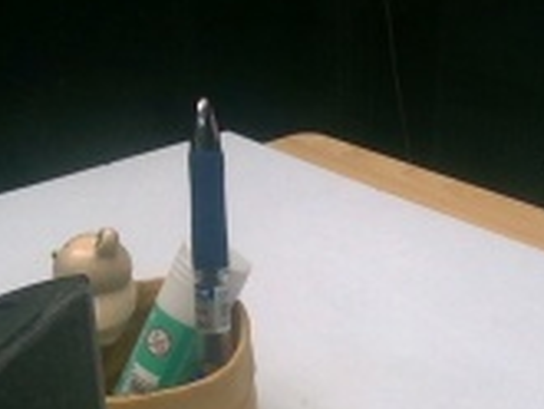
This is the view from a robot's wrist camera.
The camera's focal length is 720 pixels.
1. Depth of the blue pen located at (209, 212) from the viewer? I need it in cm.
23.6 centimetres
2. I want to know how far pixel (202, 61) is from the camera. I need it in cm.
130.0 centimetres
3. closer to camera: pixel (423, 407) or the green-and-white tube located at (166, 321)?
The green-and-white tube located at (166, 321)
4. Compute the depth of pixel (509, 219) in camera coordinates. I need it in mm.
541 millimetres
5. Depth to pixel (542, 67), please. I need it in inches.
59.2 inches
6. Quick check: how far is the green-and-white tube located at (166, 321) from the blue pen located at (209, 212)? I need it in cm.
4.6 centimetres
